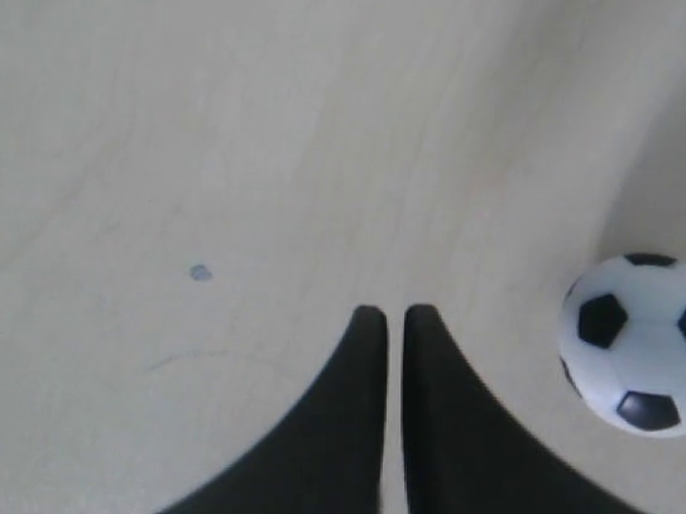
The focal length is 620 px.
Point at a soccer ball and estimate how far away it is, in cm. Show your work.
Position in the image: (649, 336)
Opposite edges: (651, 254), (651, 436)
Size in pixels = 436 - 254 = 182 px
Physical size ≈ 3.4 cm
Distance from the camera = focal length · physical size / size in pixels = 620 · 3.4 / 182 = 11.6 cm
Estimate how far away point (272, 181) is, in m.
0.14
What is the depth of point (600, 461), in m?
0.15
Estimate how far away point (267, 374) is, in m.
0.15
